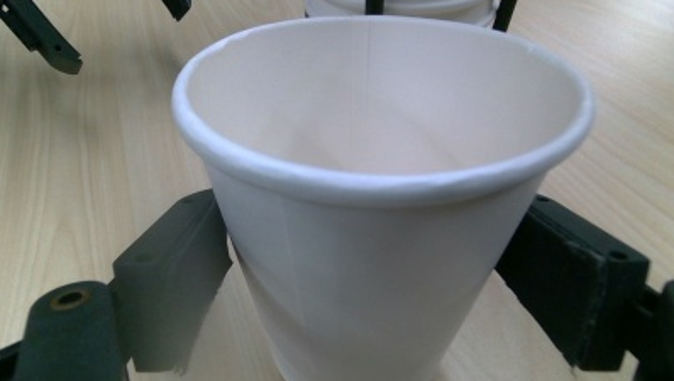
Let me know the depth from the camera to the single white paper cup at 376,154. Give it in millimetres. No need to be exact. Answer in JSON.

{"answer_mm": 121}

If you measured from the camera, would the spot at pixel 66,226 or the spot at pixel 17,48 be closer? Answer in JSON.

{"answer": "spot at pixel 66,226"}

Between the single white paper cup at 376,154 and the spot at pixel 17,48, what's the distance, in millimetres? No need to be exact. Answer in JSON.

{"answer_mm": 373}

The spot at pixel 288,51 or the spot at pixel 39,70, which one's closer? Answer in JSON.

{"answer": "spot at pixel 288,51"}

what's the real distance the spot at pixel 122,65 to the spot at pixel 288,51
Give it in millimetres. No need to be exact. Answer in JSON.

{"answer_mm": 263}

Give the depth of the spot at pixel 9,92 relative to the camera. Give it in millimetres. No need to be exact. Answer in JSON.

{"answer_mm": 274}

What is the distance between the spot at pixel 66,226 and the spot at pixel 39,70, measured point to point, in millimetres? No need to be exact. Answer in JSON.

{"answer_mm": 183}

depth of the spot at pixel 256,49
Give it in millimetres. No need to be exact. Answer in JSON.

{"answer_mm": 89}

